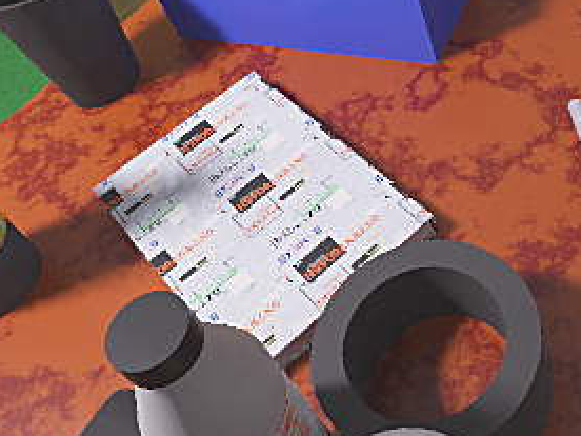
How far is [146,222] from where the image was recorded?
1.744 feet

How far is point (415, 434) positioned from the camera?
0.945ft

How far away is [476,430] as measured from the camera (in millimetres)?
350

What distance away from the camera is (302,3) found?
559mm

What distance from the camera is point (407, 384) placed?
0.43 metres

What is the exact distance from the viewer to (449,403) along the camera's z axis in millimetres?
412

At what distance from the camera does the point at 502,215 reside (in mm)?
462
